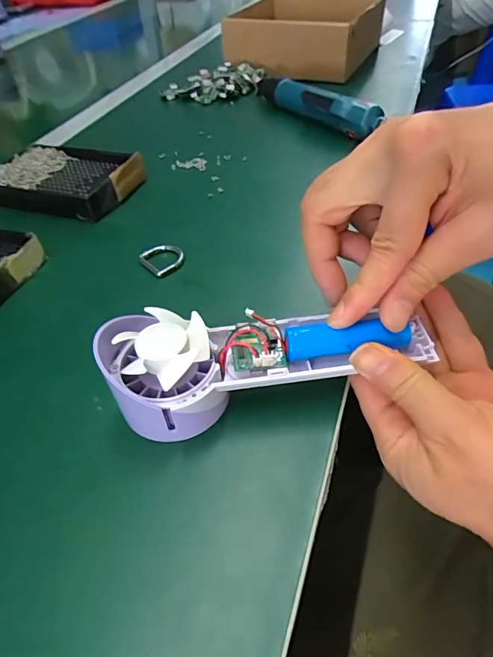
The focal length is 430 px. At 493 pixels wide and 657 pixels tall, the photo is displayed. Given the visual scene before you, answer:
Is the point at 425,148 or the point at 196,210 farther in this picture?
the point at 196,210

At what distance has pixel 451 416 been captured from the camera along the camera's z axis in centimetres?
19.7

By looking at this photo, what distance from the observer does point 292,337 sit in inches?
9.11

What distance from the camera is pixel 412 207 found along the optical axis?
7.83 inches

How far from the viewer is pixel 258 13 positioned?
74.8cm

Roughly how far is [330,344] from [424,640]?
0.200 metres

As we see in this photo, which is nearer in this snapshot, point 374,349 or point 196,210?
point 374,349

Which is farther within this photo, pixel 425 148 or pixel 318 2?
pixel 318 2

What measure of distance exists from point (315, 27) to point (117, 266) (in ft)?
1.505

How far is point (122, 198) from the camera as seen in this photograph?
413 millimetres

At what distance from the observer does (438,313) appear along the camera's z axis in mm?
250

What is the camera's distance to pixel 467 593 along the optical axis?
11.19 inches

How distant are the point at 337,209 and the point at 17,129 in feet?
4.893

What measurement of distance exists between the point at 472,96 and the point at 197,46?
104.8cm

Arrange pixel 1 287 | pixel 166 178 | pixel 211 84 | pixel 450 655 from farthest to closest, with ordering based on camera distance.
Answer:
pixel 211 84
pixel 166 178
pixel 1 287
pixel 450 655

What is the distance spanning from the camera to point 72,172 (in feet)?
1.442

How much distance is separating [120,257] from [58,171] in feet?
0.507

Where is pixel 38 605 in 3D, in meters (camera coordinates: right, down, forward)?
(-0.237, 0.317, 0.495)

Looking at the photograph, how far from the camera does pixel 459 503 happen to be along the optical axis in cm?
19.0

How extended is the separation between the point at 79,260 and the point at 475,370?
30.3 cm

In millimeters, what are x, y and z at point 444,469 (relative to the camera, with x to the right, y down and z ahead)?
(88, 62, 192)

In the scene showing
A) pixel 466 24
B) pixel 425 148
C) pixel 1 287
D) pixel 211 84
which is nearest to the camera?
pixel 425 148

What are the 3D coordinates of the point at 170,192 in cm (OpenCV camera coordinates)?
(-7.5, -13.5, 42.8)
